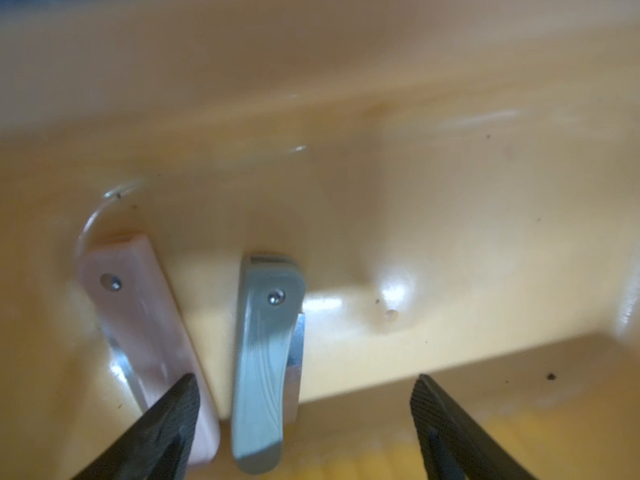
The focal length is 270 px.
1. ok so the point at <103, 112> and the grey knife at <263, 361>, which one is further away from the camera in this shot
the grey knife at <263, 361>
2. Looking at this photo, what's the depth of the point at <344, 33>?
2.8 inches
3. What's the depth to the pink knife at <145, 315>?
3.1 inches
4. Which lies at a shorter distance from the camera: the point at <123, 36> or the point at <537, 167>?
the point at <123, 36>
